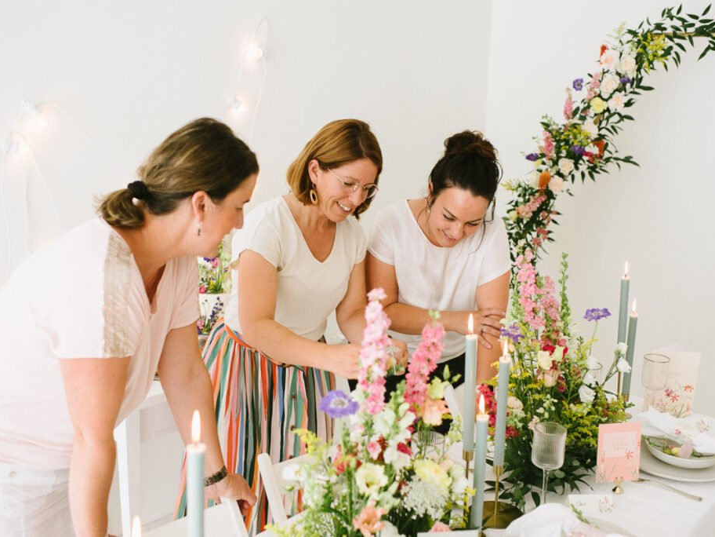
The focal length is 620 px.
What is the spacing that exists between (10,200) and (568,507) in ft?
6.23

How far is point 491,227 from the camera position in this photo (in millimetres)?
2075

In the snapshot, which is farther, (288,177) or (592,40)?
(592,40)

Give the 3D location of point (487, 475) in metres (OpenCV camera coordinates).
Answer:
(0.30, 0.48, 1.44)

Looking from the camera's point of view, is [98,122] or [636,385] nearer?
[98,122]

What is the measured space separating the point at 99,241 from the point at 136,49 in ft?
5.23

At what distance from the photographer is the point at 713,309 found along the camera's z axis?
306cm

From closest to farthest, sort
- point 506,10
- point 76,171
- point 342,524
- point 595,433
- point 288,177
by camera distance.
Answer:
1. point 342,524
2. point 595,433
3. point 288,177
4. point 76,171
5. point 506,10

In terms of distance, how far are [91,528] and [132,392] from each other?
24 centimetres

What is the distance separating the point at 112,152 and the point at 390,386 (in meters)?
1.34

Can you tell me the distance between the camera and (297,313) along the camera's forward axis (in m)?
1.77

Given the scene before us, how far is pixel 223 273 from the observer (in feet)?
7.94

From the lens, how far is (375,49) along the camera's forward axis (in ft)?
10.6

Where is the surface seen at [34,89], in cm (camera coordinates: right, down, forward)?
(-108, -60, 208)

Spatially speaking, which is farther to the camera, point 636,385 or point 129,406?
point 636,385

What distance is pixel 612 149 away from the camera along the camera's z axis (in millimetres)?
3251

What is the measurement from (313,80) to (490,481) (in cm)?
217

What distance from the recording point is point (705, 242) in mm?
3059

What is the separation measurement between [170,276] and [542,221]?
2174 millimetres

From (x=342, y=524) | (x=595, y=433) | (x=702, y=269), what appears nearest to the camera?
(x=342, y=524)

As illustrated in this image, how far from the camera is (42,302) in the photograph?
3.23 feet

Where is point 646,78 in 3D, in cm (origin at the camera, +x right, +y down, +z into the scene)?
(143, -94, 311)

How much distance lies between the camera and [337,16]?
3.04 m
